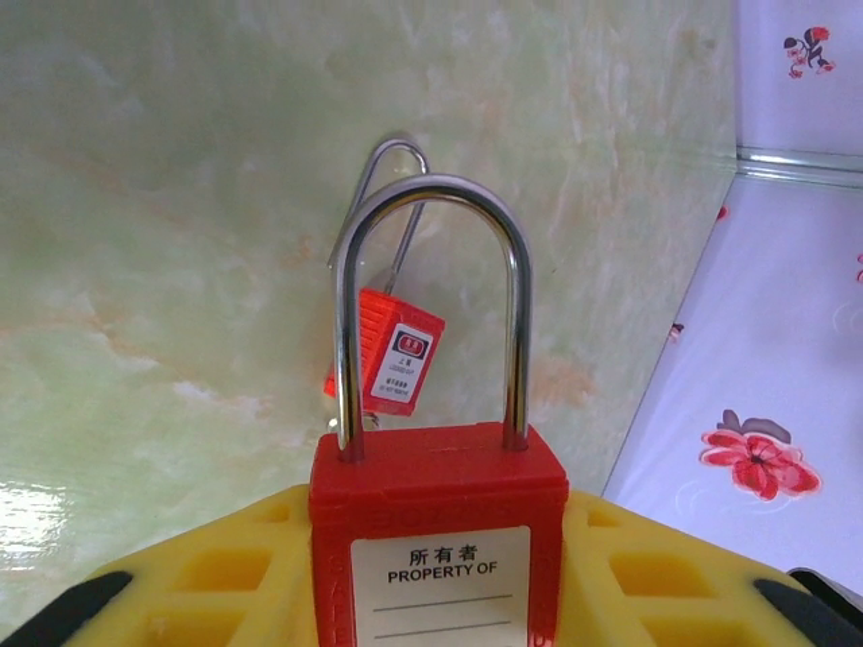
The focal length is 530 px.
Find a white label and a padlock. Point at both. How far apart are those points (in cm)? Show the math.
White label: pixel (433, 589), depth ≈ 7.9 cm
Padlock: pixel (438, 538), depth ≈ 7.6 cm
Offset in the image plane ≈ 0.9 cm
Depth offset = 7.9 − 7.6 = 0.3 cm
Straight-line distance = √(offset in the image plane² + depth offset²) = √(0.9² + 0.3²) = 0.9 cm
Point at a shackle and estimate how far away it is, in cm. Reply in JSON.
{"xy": [391, 142], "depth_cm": 20.1}
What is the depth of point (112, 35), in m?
0.123
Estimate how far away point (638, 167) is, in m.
0.408
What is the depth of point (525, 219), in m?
0.298
